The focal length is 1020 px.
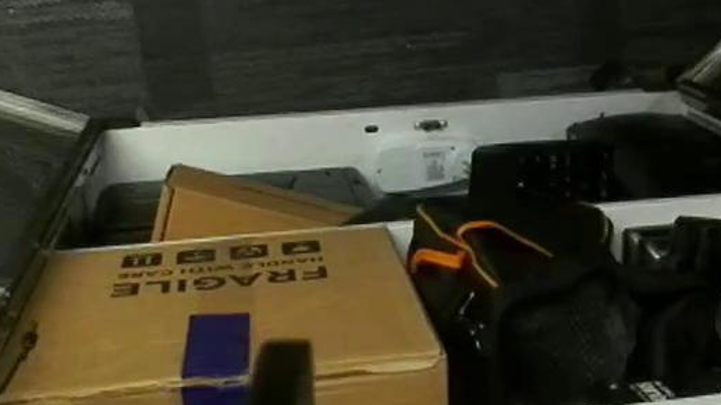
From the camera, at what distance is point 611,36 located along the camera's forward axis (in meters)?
1.683

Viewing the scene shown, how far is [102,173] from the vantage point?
4.945 ft

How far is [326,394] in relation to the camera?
764 mm

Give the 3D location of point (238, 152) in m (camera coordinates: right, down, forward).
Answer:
(-0.175, -0.070, 1.520)

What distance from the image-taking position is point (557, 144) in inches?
52.43

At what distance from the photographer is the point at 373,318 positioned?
853 mm

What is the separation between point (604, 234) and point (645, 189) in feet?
0.928

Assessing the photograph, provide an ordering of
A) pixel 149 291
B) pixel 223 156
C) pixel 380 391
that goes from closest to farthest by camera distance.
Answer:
pixel 380 391 < pixel 149 291 < pixel 223 156

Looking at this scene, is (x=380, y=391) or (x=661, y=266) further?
(x=661, y=266)

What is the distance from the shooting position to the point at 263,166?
1525 millimetres

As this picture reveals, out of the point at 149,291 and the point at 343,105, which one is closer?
the point at 149,291

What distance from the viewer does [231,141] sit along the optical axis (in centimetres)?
151.8

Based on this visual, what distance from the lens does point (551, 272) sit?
871 mm

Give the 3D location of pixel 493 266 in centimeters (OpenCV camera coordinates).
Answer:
(11.8, 5.7, 90.1)

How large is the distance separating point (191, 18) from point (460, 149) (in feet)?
1.524

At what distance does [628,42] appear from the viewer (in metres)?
1.688

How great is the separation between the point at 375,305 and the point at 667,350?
26.9 cm

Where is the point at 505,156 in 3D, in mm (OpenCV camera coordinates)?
(189, -59, 1329)

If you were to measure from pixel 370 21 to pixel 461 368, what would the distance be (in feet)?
2.898

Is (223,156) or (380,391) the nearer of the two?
(380,391)

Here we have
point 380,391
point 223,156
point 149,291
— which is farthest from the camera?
point 223,156

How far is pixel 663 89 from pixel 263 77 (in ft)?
2.041

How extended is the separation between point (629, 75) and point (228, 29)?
647 millimetres
